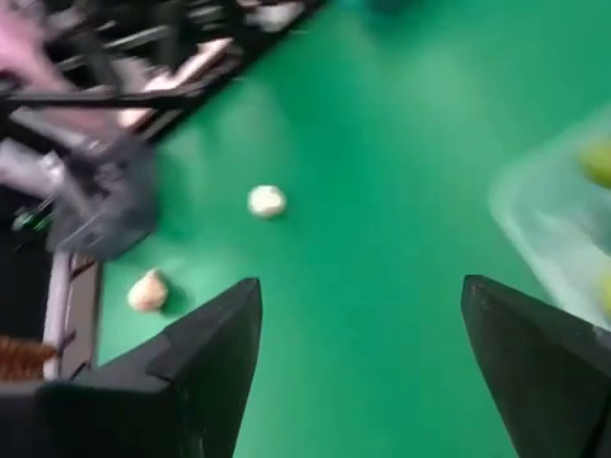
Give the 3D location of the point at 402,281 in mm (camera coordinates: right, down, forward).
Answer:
(87, 47, 363)

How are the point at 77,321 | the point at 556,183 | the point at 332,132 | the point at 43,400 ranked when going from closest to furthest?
the point at 43,400 → the point at 556,183 → the point at 332,132 → the point at 77,321

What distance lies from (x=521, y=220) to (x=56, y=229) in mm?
630

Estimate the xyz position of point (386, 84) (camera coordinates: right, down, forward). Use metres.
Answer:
(0.092, -0.164, 0.464)

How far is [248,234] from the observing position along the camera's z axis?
49.0 cm

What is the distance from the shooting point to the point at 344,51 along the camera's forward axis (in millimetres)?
523

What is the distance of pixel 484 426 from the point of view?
289 millimetres

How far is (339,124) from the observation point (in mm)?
480

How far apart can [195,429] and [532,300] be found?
2.73 inches

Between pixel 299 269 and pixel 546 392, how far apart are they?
0.366 metres

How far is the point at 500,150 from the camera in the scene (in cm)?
36.0

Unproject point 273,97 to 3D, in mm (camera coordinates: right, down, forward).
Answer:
(-44, -181, 566)

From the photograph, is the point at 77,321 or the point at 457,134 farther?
the point at 77,321

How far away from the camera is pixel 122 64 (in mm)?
426

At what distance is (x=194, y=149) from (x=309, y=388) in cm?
40.2

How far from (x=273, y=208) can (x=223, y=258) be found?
0.317 feet

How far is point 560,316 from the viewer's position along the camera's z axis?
3.02 inches

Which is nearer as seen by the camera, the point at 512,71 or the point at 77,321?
the point at 512,71

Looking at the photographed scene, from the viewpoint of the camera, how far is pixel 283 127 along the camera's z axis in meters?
0.530

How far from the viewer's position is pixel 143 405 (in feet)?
0.182

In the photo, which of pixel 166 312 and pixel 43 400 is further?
pixel 166 312

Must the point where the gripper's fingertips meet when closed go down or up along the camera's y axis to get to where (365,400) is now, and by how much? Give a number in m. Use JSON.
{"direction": "down", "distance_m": 0.125}

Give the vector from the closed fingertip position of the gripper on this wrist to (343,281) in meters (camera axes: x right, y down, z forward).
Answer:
(0.023, 0.032, 0.288)

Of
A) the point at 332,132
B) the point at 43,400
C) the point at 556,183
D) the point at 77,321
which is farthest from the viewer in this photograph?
the point at 77,321

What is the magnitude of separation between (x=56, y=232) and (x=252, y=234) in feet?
1.127

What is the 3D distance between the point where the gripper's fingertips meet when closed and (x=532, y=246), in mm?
264

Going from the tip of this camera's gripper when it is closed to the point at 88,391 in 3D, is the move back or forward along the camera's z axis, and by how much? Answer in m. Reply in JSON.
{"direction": "back", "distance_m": 0.063}
